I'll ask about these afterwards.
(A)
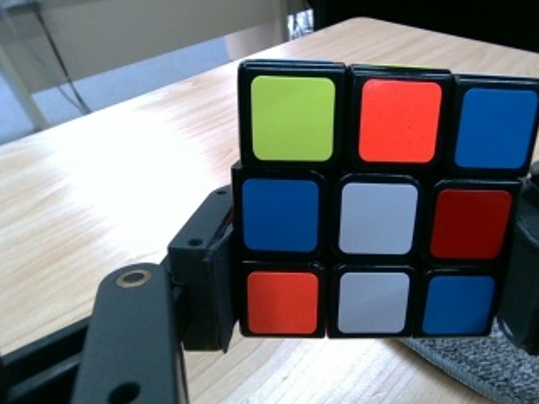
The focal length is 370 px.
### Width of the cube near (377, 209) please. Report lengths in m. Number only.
0.062

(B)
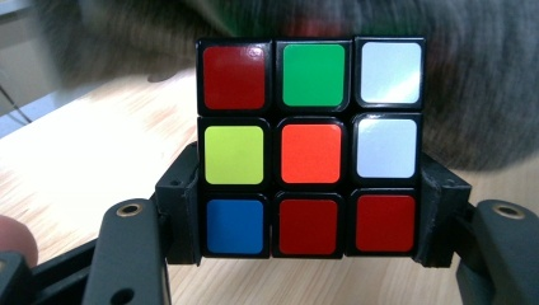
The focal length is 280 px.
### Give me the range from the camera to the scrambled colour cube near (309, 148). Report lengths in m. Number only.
0.079

